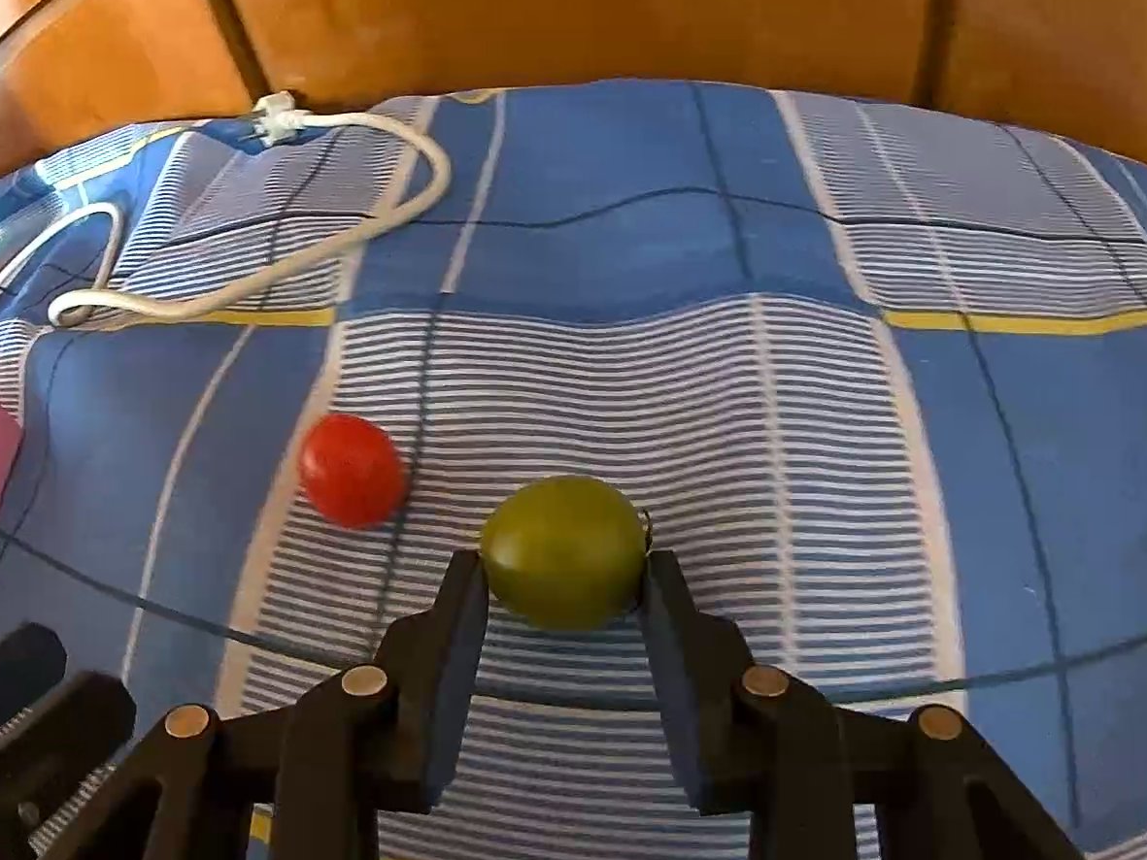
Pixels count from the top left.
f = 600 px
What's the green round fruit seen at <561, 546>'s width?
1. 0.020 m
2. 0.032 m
2. 0.032 m
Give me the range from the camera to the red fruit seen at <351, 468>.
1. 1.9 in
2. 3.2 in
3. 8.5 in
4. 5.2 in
4. 5.2 in
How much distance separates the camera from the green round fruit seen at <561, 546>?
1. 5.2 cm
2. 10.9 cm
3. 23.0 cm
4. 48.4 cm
2. 10.9 cm
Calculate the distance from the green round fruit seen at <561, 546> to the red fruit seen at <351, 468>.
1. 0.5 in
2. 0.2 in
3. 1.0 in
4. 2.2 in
4. 2.2 in
